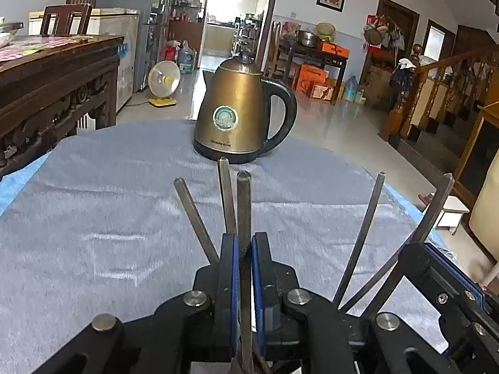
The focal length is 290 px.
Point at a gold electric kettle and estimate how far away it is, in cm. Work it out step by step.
Position in the image: (235, 107)
Opposite edges: (205, 156), (271, 79)
Size in pixels = sqrt((271 - 205)^2 + (156 - 79)^2) = 101 px
True size: about 21.9 cm
Distance = focal length * true size / size in pixels = 290 * 21.9 / 101 = 62.9 cm
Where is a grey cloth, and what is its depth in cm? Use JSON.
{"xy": [97, 235], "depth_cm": 37.0}
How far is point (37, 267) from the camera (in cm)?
29.1
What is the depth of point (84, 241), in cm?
35.5
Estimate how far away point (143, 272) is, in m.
0.34
